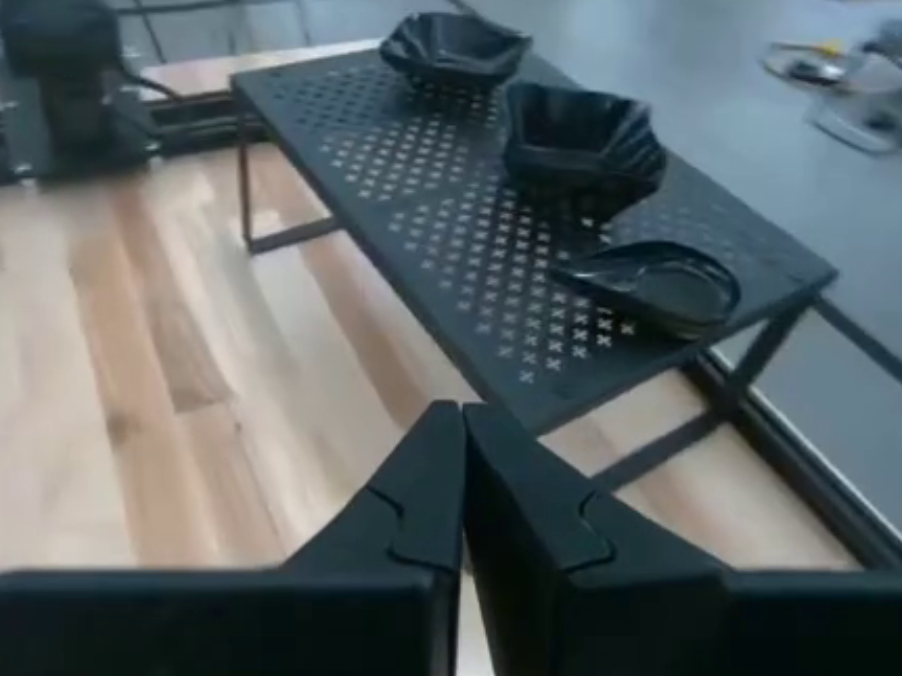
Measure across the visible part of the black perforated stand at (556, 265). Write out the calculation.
Physical span ~ 40.6 cm
Edges: (263, 71), (745, 390)
Span in pixels = sqrt((745 - 263)**2 + (390 - 71)**2) = 578 px
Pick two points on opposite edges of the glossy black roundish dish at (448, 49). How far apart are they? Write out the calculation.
Physical span ~ 9.4 cm
Edges: (384, 41), (519, 57)
Span in pixels = sqrt((519 - 384)**2 + (57 - 41)**2) = 136 px
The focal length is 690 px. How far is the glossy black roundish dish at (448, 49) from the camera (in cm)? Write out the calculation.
Distance from the camera = focal length * physical span / span in pixels = 690 * 9.4 / 136 = 47.7 cm
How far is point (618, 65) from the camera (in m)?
2.981
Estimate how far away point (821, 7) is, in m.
3.770
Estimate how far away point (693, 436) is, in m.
0.489
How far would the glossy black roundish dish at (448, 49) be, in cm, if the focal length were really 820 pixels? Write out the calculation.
Distance from the camera = focal length * physical span / span in pixels = 820 * 9.4 / 136 = 56.7 cm
